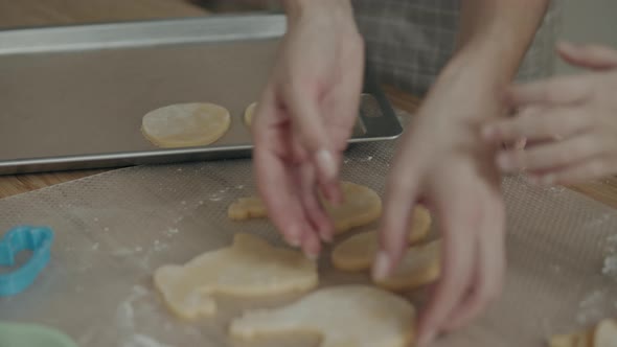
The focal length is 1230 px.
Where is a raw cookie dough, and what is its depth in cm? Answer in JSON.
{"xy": [233, 275], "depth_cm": 70.8}
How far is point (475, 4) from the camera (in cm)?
74.6
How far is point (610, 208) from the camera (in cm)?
77.0
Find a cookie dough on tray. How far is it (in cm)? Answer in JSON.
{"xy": [185, 124], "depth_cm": 85.8}
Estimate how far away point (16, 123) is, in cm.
87.1
